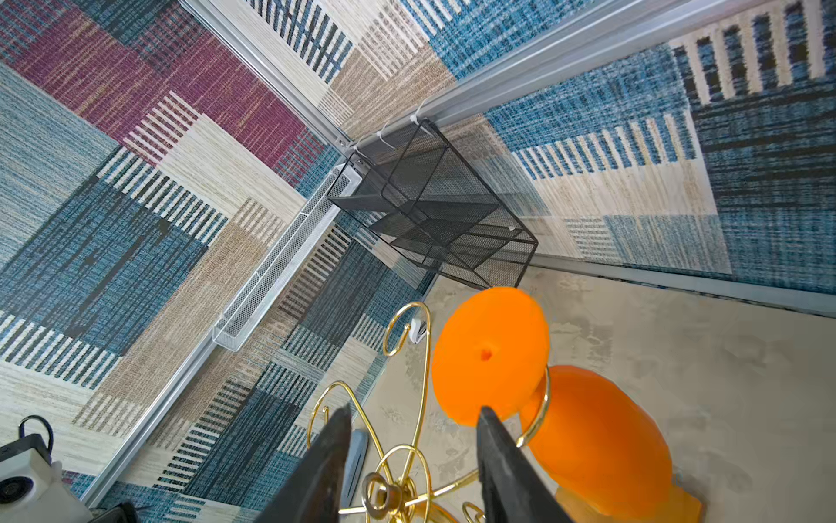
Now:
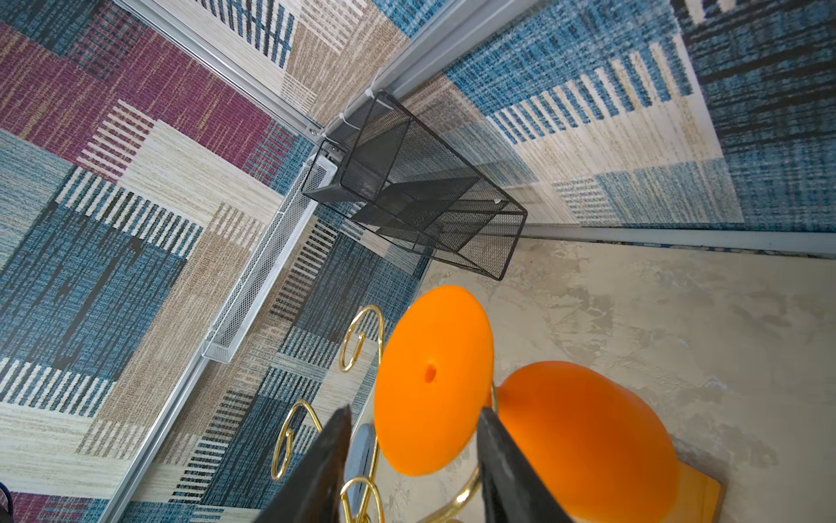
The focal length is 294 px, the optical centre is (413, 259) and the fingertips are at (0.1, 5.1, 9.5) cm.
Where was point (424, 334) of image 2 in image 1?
[476, 324]
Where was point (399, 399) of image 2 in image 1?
[456, 370]
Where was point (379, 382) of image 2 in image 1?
[434, 359]
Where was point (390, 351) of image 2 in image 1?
[441, 337]
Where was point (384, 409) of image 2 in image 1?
[441, 378]
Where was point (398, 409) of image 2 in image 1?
[453, 380]
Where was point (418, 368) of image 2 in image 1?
[474, 349]
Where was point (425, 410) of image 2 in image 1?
[480, 379]
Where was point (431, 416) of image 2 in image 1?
[487, 383]
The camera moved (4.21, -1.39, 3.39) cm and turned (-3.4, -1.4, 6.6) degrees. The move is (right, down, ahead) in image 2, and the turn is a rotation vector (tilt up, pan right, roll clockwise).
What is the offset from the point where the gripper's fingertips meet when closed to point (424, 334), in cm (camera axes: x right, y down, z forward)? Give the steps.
Match in image 1: (476, 324)
Lens distortion: small
Without the rotation = (476, 324) rotated by (3.4, 1.4, -6.6) degrees = (489, 298)
Parallax in x = 489 - 424 = 65 px
Pixels from centre = 489 - 413 = 76 px
Depth = (focal length · move right - pixels from centre · move ahead) / parallax = (294 · 4.21 - 76 · 3.39) / 65 = (1237.74 - 257.64) / 65 = 980.1 / 65 = 15.1 cm
Right of the camera ≈ 0.6 cm
Down from the camera ≈ 3.6 cm
From the fingertips = (right, down, depth) - fingertips = (0.6, 3.6, 15.1) - (0.1, 5.1, 9.5) = (0.5, -1.5, 5.6) cm
Is that point where the fingertips would close? no
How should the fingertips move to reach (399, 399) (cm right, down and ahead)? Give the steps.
Match in image 1: (456, 370)
Lens distortion: small
Without the rotation = (456, 370) rotated by (3.4, 1.4, -6.6) degrees = (474, 345)
Parallax in x = 474 - 399 = 75 px
Pixels from centre = 474 - 413 = 61 px
Depth = (focal length · move right - pixels from centre · move ahead) / parallax = (294 · 4.21 - 61 · 3.39) / 75 = (1237.74 - 206.79) / 75 = 1030.95 / 75 = 13.7 cm
Right of the camera ≈ -0.6 cm
Down from the camera ≈ 6.1 cm
From the fingertips = (right, down, depth) - fingertips = (-0.6, 6.1, 13.7) - (0.1, 5.1, 9.5) = (-0.7, 1.0, 4.2) cm
Is that point where the fingertips would close? no
